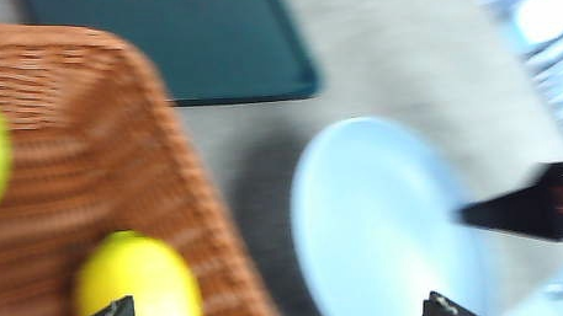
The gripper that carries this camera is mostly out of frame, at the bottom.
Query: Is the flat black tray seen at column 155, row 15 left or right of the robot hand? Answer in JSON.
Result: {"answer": "left"}
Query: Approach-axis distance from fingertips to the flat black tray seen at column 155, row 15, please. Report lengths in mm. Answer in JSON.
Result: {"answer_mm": 363}
